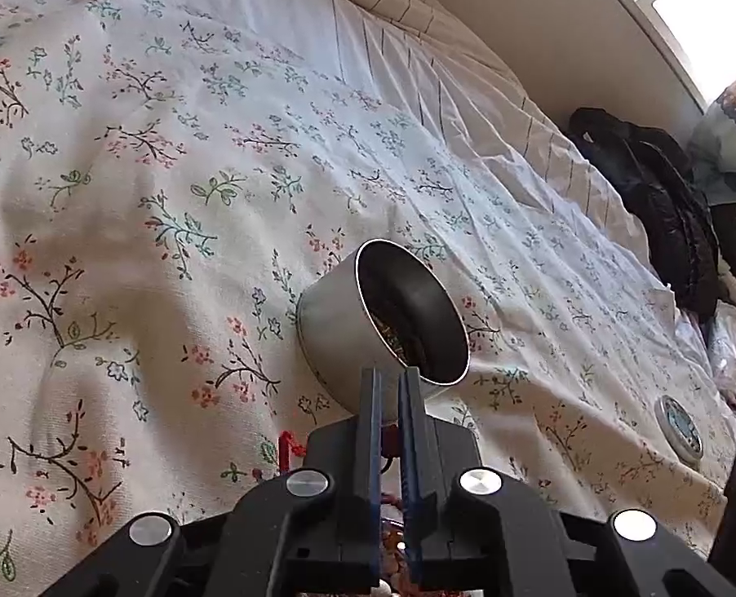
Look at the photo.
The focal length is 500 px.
[request] Which would the camera see as farther away: the surface at (225, 546) or the surface at (603, 165)?
[reply] The surface at (603, 165).
[request] Assess if the surface at (30, 279) is at a larger distance from the camera than the surface at (387, 322).
[reply] Nope.
[request] Which is farther away in this picture, the surface at (419, 333) or the surface at (276, 65)?
[reply] The surface at (276, 65).
[request] Please determine how far apart the surface at (225, 546) and the surface at (387, 322) are. No need to be exact.
[reply] ~27 cm.
[request] Report the depth value at the surface at (448, 321). No need to be exact.
[reply] ~33 cm.
